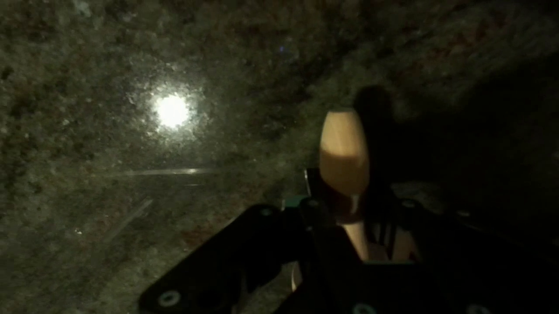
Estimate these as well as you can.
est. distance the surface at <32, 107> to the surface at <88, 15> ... 7 cm
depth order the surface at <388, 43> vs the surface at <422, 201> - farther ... the surface at <422, 201>
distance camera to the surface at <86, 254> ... 23 cm
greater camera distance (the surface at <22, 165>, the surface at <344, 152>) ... the surface at <22, 165>
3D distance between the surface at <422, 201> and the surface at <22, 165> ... 26 cm
